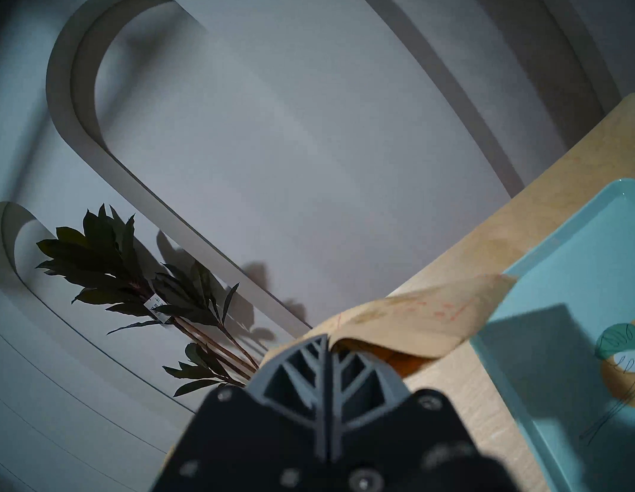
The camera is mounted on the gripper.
what is distance of the turquoise tray seen at (568, 293) to the camera around 0.23 m
Which has the larger depth value, the spot at (416, 161) or the spot at (423, 403)? the spot at (416, 161)
What distance is the spot at (113, 417) from the camera at? around 1.94 m
Estimate the camera's range to the spot at (176, 408). around 2.08 m
distance the turquoise tray seen at (568, 293) and the spot at (176, 408) around 2.59 m
